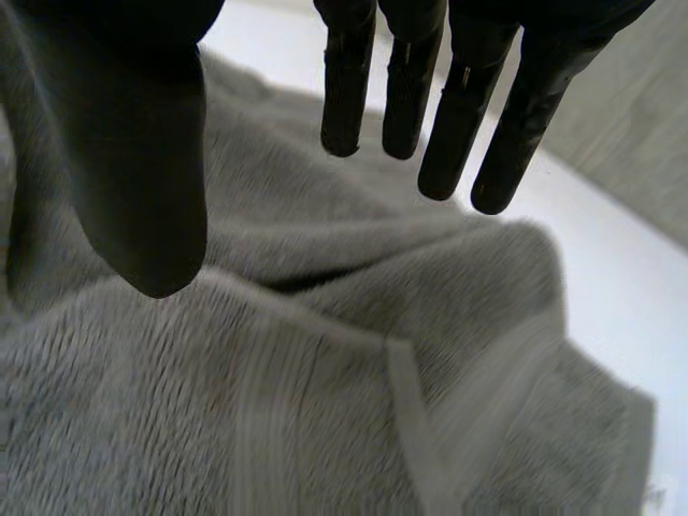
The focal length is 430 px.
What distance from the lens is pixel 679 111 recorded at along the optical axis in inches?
20.30

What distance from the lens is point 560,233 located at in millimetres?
488

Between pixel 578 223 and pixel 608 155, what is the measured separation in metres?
0.146

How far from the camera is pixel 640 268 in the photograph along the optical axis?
480 millimetres

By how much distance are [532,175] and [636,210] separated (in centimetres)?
14.7

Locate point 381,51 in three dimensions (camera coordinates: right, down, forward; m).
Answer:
(0.078, -0.387, 0.802)

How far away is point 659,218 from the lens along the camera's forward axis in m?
0.551

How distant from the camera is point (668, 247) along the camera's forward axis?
530 millimetres

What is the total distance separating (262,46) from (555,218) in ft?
1.596

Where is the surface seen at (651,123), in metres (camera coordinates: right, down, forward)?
(0.401, -0.169, 0.539)

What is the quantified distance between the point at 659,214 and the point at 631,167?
0.072 metres

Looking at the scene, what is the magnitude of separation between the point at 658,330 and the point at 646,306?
30 millimetres

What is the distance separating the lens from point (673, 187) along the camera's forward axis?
0.535 m

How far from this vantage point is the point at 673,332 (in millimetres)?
413

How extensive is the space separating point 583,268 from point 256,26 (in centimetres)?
59.4

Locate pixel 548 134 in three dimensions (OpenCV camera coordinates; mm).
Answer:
(318, -182, 641)

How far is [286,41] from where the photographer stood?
0.679 metres

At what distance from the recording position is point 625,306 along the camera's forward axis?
424 millimetres
